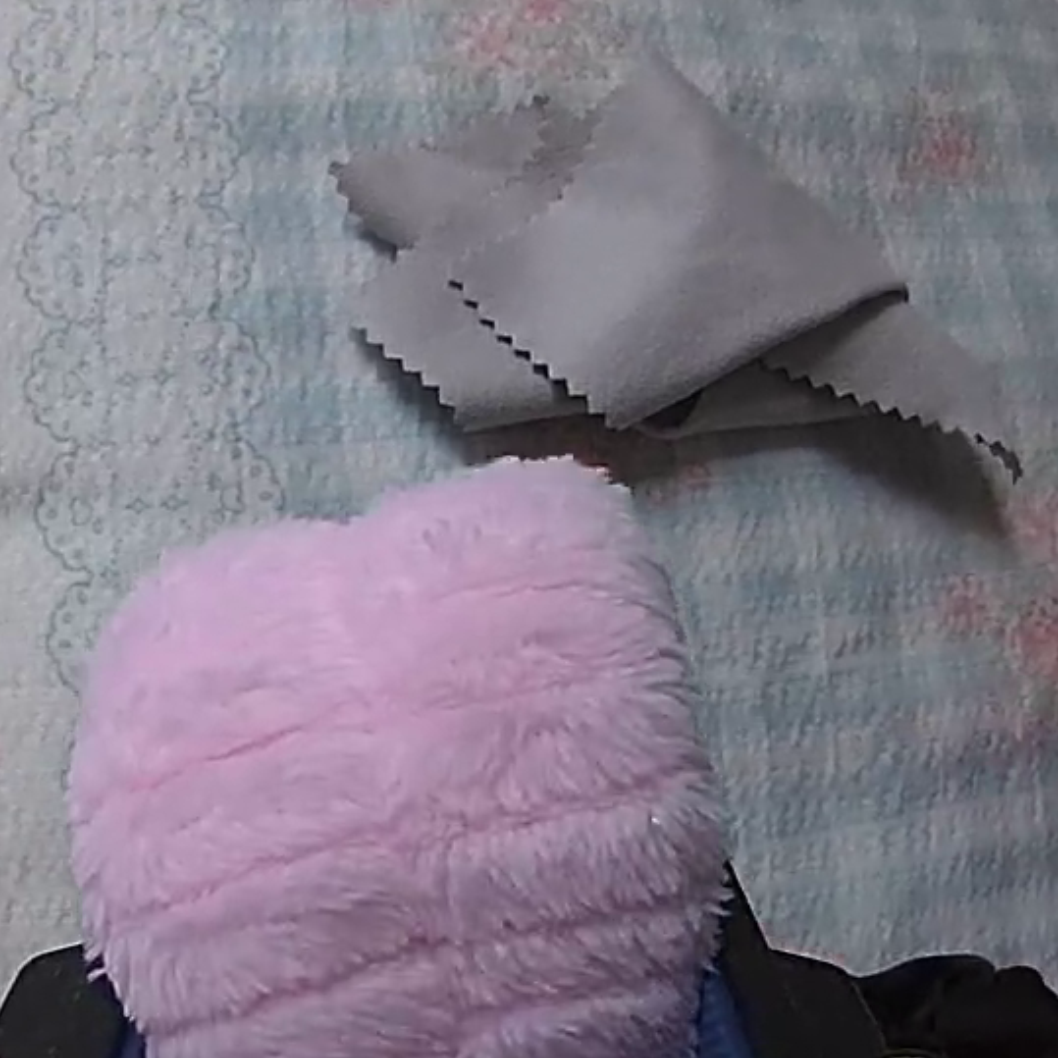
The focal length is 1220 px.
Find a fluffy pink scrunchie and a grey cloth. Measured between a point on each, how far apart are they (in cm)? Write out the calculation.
Fluffy pink scrunchie: pixel (391, 788), depth ≈ 8.5 cm
Grey cloth: pixel (619, 265), depth ≈ 19.1 cm
Difference across the image ≈ 7.0 cm
Depth difference = 19.1 - 8.5 = 10.6 cm
Total distance = sqrt(difference across the image^2 + depth difference^2) = sqrt(7.0^2 + 10.6^2) = 12.7 cm
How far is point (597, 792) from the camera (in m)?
0.089
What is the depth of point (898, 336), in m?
0.193
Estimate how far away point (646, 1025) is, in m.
0.089
